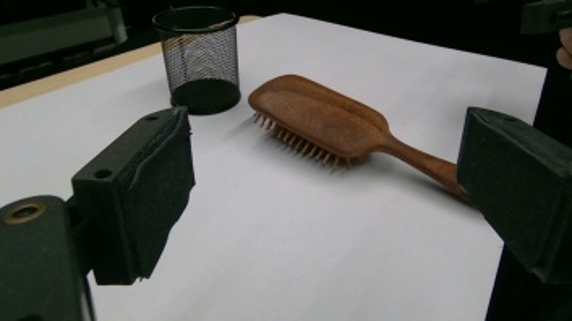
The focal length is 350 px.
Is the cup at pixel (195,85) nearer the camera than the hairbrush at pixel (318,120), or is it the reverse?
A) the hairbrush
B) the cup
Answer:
A) the hairbrush
